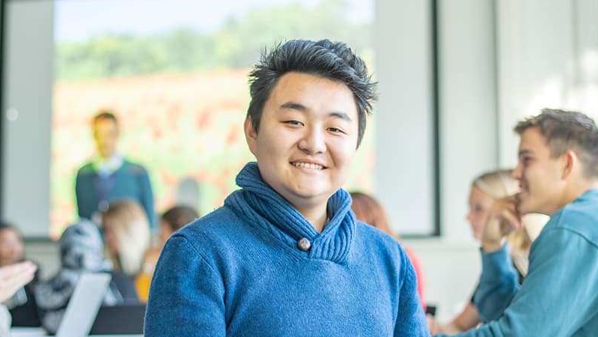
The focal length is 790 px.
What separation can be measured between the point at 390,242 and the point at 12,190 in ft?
14.0

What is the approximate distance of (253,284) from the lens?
49.1 inches

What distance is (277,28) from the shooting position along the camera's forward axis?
5.07 meters

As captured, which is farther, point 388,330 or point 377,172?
point 377,172

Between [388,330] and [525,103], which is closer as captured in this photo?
[388,330]

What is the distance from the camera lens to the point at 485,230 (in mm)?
2425

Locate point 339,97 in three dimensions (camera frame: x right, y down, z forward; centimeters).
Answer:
(7, -12, 133)

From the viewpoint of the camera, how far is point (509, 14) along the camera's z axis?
4580mm

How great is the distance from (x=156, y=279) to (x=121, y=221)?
2.84 m

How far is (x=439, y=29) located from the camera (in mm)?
4783

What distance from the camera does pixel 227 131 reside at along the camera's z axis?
5.07m

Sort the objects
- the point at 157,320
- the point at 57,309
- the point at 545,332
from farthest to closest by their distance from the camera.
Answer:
the point at 57,309 → the point at 545,332 → the point at 157,320

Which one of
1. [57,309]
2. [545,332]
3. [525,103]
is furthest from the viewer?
[525,103]

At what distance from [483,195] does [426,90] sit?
1781 mm

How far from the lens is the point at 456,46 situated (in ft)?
15.6

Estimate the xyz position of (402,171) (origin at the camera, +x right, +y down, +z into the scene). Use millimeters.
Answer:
(626, 21, 4795)

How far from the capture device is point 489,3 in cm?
474

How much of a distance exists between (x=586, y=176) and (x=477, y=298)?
1.80 ft

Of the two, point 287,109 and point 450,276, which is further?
point 450,276

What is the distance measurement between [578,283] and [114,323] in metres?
1.48

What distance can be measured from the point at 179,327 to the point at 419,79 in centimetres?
381

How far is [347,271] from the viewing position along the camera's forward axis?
4.41 feet

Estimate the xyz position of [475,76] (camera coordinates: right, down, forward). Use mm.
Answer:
(1048, -544, 4709)
